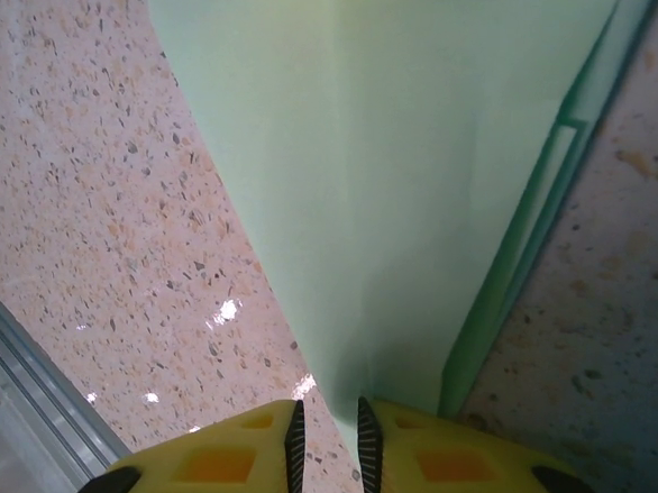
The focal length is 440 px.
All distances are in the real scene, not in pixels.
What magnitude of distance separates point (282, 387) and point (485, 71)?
8.5 cm

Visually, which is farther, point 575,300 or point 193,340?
point 193,340

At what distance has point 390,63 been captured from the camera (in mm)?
69

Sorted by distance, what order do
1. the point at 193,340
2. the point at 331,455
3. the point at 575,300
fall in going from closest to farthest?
the point at 575,300 → the point at 331,455 → the point at 193,340

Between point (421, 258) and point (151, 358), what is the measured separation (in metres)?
0.113

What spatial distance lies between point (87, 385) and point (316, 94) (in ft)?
0.597

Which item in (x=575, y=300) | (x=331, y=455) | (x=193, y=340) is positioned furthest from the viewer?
(x=193, y=340)

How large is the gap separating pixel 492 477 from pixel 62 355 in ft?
0.680

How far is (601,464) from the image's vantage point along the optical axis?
6.8 centimetres

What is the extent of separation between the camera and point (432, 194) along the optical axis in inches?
2.79

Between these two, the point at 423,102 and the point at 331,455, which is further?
the point at 331,455

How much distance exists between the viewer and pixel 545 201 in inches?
2.44

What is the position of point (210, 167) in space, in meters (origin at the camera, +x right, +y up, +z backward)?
(-0.028, 0.018, -0.104)

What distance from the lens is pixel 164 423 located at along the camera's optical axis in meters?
0.158

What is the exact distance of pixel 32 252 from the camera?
190 mm

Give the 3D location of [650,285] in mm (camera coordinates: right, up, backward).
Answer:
(43, -5, -58)

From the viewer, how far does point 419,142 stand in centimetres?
7.0

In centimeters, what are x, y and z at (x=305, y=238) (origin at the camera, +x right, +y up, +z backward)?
(-0.5, 0.2, -9.1)

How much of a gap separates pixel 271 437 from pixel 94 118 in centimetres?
10.7

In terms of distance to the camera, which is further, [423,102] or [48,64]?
[48,64]

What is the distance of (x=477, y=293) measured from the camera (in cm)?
7.1

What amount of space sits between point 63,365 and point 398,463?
200mm

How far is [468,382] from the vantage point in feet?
0.253
